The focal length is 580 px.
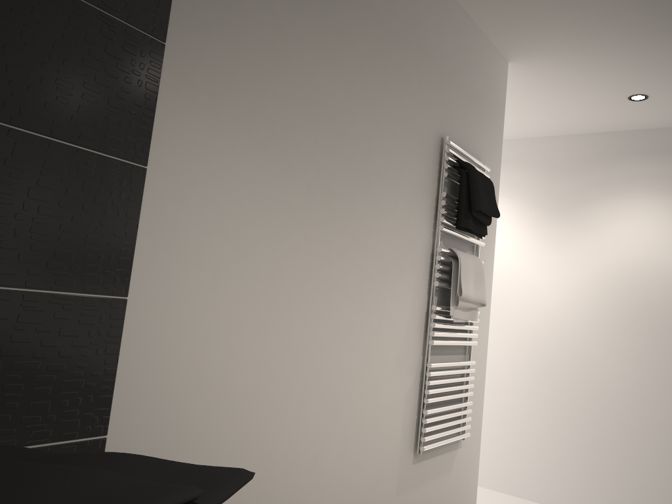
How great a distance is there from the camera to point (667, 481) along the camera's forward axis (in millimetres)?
3486

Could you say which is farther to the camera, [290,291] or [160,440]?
[290,291]

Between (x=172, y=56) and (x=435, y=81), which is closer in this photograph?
(x=172, y=56)

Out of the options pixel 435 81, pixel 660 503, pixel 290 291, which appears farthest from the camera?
pixel 660 503

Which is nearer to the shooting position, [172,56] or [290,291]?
[172,56]

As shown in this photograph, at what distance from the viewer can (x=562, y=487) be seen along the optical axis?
3.81m

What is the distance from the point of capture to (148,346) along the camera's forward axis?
126 centimetres

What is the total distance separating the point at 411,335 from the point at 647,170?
97.9 inches

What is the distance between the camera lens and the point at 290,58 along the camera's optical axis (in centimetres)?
163

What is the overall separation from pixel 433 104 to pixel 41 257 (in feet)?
5.61

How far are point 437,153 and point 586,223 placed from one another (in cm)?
206

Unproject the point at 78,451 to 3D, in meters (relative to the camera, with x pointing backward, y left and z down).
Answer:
(-1.13, 0.50, 0.42)

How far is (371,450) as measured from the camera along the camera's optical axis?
202cm

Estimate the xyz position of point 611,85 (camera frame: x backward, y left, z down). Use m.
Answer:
(-3.25, -1.54, -0.82)

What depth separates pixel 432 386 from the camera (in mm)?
2411

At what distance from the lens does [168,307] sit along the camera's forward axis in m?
1.30

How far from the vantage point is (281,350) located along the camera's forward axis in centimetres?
162

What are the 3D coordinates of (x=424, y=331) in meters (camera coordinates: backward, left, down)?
(-2.34, -0.36, 0.40)

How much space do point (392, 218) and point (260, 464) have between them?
967mm

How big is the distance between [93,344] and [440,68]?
181 cm

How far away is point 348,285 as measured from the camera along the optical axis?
1.89 m

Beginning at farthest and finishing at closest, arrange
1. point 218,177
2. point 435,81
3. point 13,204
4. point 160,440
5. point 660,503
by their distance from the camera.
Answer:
point 660,503 → point 435,81 → point 218,177 → point 160,440 → point 13,204

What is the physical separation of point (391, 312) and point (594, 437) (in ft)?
7.93
